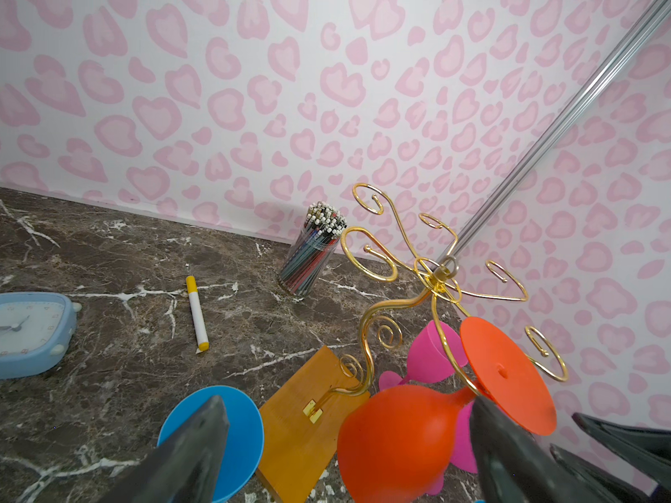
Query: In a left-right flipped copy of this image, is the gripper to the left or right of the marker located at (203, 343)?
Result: Left
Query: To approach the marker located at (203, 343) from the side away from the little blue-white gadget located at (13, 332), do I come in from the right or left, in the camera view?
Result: Right
